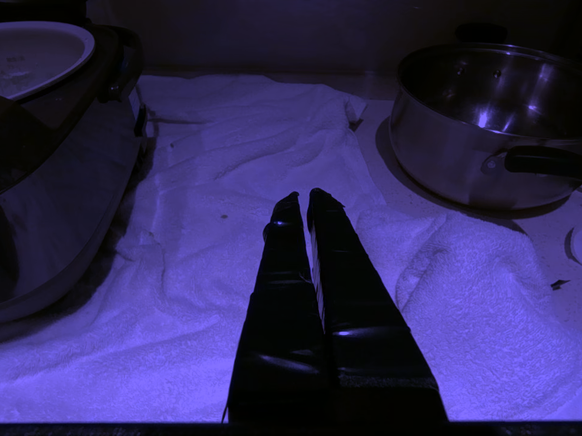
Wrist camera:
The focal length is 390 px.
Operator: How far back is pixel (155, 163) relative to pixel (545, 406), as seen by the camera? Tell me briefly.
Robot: About 231 millimetres further away.
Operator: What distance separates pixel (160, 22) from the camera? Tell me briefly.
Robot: 625 millimetres from the camera.
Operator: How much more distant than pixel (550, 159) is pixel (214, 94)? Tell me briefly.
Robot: It's 283 millimetres farther away.
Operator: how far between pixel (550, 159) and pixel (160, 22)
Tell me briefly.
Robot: About 584 millimetres.
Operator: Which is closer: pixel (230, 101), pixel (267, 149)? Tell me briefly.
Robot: The closer one is pixel (267, 149).
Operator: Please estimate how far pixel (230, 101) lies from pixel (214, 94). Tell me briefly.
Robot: Roughly 34 millimetres in a straight line.
